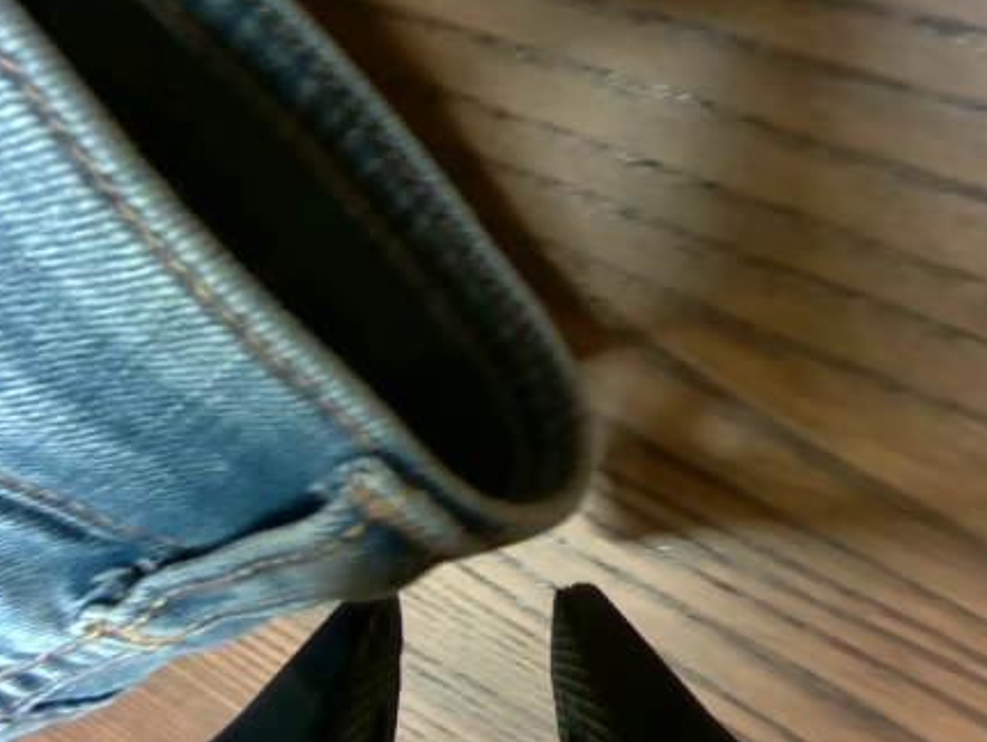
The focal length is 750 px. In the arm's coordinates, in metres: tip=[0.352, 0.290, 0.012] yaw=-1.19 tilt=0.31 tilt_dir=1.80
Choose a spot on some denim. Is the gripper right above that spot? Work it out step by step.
Denim: pixel (95, 446)
Going straight down, the gripper lands at: (510, 535)
Error right in the picture ≈ -0.049 m
Error up in the picture ≈ 0.020 m
Picture right, in the arm's axes = (cos(yaw), sin(yaw)) = (cos(-1.19), sin(-1.19)) = (0.372, -0.928)
Picture up, in the arm's axes = (-sin(yaw), cos(yaw)) = (0.928, 0.372)
Move = error right * picture right + error up * picture up = -0.049 * (0.372, -0.928) + 0.020 * (0.928, 0.372) = (0.000, 0.053) m
Goal = tip + move = (0.352, 0.290) + (0.000, 0.053) = (0.352, 0.343) m
Distance to move = sqrt(0.000^2 + 0.053^2) = 0.053 m
Lined up (within 0.02 m)? 0.053 >= 0.02, so no
